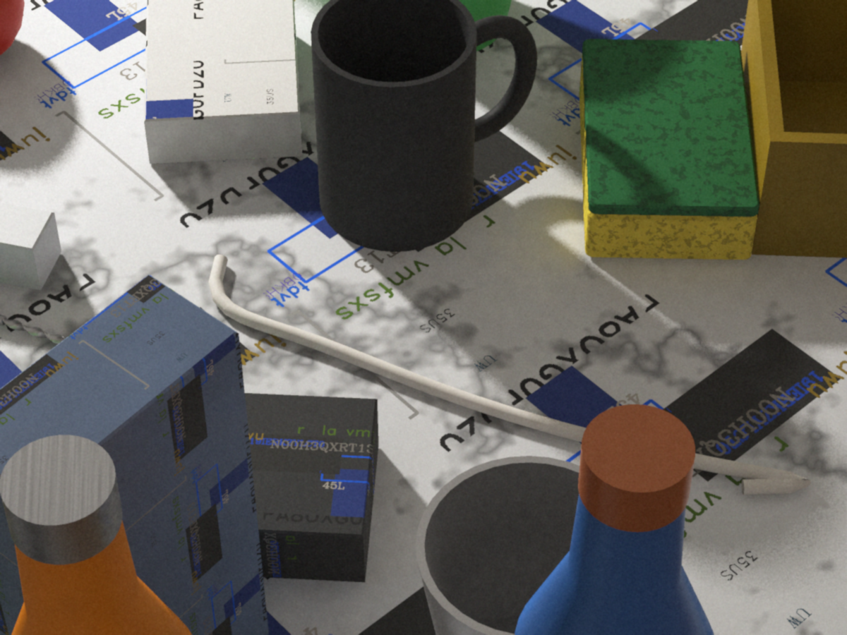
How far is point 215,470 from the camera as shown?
690 millimetres

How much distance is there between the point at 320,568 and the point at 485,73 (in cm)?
30.8

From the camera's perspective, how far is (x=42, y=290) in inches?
35.64

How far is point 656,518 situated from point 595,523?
0.059 ft

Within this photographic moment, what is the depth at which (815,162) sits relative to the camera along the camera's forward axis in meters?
0.877

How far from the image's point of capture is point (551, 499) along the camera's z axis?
0.744m

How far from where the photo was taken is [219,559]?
72.2 centimetres

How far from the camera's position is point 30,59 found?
3.315 feet

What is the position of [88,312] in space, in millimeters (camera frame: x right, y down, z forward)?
(-145, -2, 896)

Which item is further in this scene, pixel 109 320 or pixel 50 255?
pixel 50 255

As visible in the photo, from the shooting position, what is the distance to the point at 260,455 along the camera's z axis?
0.803 metres

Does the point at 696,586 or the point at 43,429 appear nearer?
the point at 43,429

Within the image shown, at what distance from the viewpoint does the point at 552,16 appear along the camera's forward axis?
3.386 feet

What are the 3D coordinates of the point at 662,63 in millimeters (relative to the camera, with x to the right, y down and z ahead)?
(110, -117, 956)

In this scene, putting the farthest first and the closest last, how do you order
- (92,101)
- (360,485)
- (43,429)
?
(92,101) → (360,485) → (43,429)

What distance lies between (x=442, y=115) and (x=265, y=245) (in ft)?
0.356

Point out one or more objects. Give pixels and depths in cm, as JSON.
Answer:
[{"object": "box", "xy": [221, 80], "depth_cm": 95.8}, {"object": "mug", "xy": [408, 128], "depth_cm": 86.8}]

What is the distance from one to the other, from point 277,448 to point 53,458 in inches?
10.40
